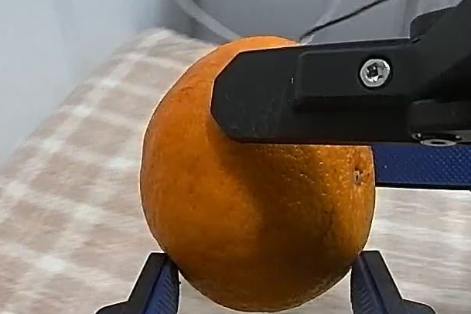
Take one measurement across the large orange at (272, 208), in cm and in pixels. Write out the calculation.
Real size ≈ 6.4 cm
Edge pixels: (179, 79), (329, 287)
Size in pixels = √((329 - 179)² + (287 - 79)²) = 256 px
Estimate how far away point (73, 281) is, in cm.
22.7
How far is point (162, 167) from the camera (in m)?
0.113
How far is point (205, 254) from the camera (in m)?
0.110
